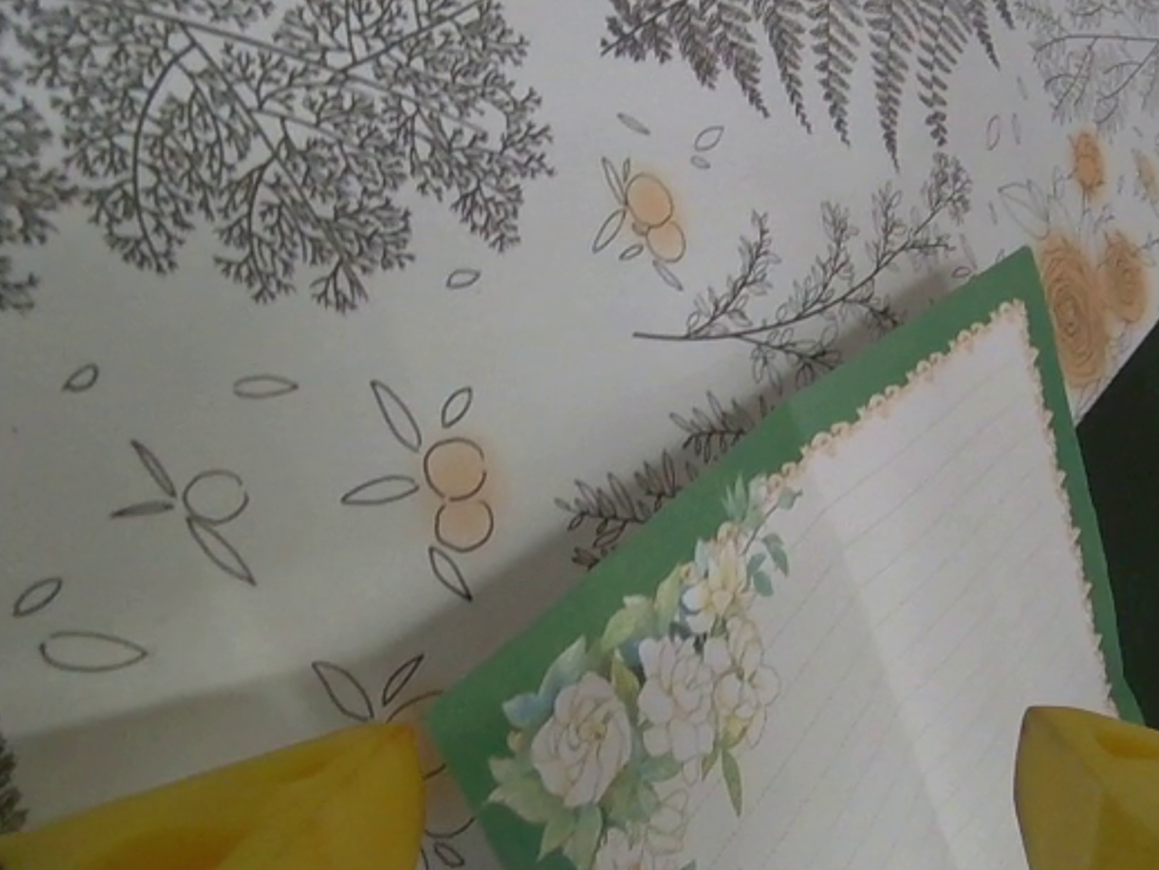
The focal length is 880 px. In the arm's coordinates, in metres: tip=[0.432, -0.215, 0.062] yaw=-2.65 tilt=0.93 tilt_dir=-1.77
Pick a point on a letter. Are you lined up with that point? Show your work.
Letter: at (868, 640)
Spot straight below the gripper: (583, 738)
Offset right in the picture ≈ 0.068 m
Offset up in the picture ≈ 0.011 m
Picture right, in the arm's axes = (cos(yaw), sin(yaw)) = (cos(-2.65), sin(-2.65)) = (-0.882, -0.472)
Picture up, in the arm's axes = (-sin(yaw), cos(yaw)) = (0.472, -0.882)
Move = offset right × picture right + offset up × picture up = 0.068 × (-0.882, -0.472) + 0.011 × (0.472, -0.882) = (-0.055, -0.042) m
Target = tip + move = (0.432, -0.215) + (-0.055, -0.042) = (0.377, -0.257) m
Distance to move = √((-0.055)² + (-0.042)²) = 0.069 m
Lined up (within 0.02 m)? 0.069 ≥ 0.02, so no
